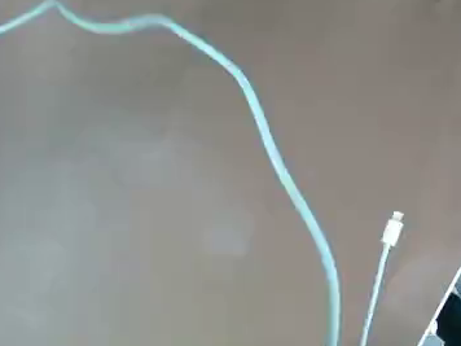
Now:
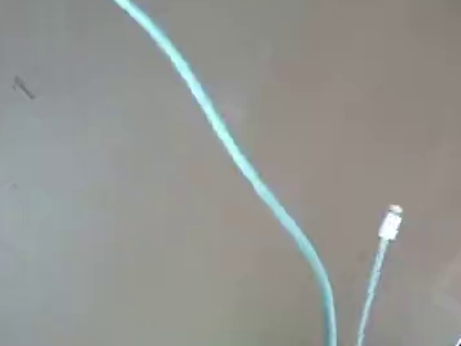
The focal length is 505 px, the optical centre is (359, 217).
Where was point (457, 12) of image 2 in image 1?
[359, 27]
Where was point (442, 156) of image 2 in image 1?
[367, 164]
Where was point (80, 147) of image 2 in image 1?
[26, 181]
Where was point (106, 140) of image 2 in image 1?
[48, 173]
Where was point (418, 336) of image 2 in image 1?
out of view
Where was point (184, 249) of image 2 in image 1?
[131, 271]
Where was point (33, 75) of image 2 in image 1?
out of view
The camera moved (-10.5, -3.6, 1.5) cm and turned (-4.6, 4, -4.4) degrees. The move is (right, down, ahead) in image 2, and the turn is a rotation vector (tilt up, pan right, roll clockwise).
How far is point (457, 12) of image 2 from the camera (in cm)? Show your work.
Match in image 1: (359, 27)
Lens distortion: small
Without the rotation = (359, 27) rotated by (4.6, -4, 4.4) degrees = (340, -22)
Parallax in x = 340 - 457 = -117 px
Pixels from centre = 340 - 359 = -19 px
Depth = (focal length × move right - pixels from centre × move ahead) / parallax = (505 × (-10.5) - (-19) × 1.5) / (-117) = (-5302.5 - (-28.5)) / (-117) = -5274 / (-117) = 45.1 cm
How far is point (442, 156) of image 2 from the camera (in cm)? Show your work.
Match in image 1: (367, 164)
Lens distortion: small
Without the rotation = (367, 164) rotated by (4.6, -4, 4.4) degrees = (337, 122)
Parallax in x = 337 - 442 = -105 px
Pixels from centre = 337 - 359 = -22 px
Depth = (focal length × move right - pixels from centre × move ahead) / parallax = (505 × (-10.5) - (-22) × 1.5) / (-105) = (-5302.5 - (-33)) / (-105) = -5269.5 / (-105) = 50.2 cm
